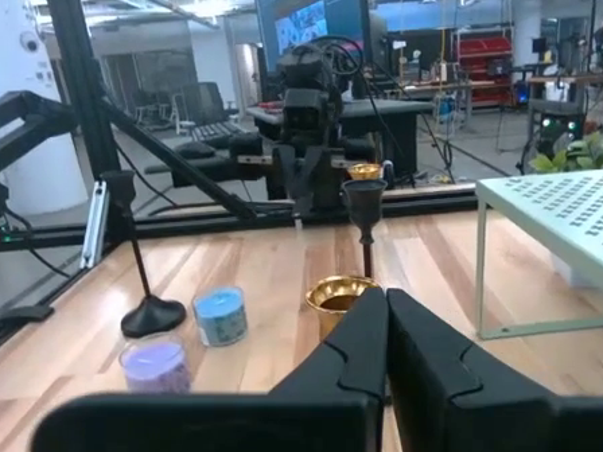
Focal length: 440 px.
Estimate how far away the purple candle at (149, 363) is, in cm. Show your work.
Actual size ≈ 5.2 cm
Edge pixels: (121, 363), (186, 363)
Apparent size = 186 - 121 = 65 px
Distance from the camera = focal length * actual size / apparent size = 440 * 5.2 / 65 = 35.2 cm
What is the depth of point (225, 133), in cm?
120.6
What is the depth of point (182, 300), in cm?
52.7
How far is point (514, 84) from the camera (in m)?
4.230
